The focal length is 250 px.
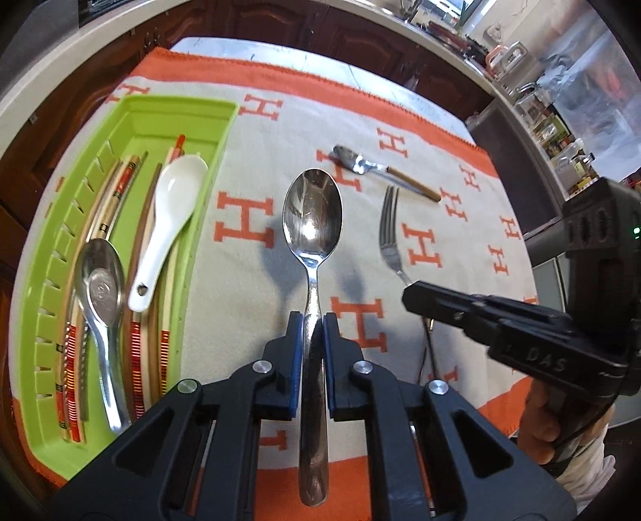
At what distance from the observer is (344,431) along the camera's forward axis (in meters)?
0.144

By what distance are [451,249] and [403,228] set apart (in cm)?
7.3

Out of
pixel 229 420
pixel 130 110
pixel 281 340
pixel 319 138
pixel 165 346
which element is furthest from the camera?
pixel 319 138

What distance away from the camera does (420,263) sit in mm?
227

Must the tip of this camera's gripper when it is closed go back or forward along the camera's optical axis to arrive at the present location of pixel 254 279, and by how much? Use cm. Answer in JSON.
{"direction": "forward", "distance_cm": 3.9}

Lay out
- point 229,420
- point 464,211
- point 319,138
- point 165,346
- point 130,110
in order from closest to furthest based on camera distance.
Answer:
point 229,420 < point 165,346 < point 130,110 < point 319,138 < point 464,211

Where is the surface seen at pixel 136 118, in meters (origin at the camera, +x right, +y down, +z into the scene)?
(-0.165, -0.124, 0.158)

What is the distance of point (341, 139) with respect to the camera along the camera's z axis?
0.852ft

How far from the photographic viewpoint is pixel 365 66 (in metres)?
0.683

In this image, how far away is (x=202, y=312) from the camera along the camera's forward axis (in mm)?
149

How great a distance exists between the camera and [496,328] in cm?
8.5

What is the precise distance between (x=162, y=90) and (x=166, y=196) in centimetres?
18.2

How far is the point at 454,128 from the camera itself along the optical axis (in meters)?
0.435

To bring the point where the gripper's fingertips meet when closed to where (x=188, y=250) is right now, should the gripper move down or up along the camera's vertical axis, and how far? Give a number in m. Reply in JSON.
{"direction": "up", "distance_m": 0.035}

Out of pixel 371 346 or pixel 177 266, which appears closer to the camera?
pixel 177 266

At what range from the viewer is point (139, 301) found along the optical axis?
10.6 centimetres

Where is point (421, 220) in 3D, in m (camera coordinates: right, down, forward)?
(0.118, -0.035, 0.251)

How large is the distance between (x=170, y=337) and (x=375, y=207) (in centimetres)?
20.5

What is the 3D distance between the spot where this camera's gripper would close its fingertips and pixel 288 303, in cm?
4.4

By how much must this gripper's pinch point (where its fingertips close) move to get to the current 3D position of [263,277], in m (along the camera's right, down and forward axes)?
(-0.036, -0.016, 0.041)

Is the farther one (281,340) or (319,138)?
(319,138)

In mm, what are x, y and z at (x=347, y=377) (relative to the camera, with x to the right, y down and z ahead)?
(11, 44, 77)

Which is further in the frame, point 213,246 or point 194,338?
point 213,246

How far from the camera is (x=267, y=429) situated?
13.0 cm

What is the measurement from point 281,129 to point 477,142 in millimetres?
948

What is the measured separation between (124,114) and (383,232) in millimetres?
245

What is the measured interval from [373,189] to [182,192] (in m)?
0.180
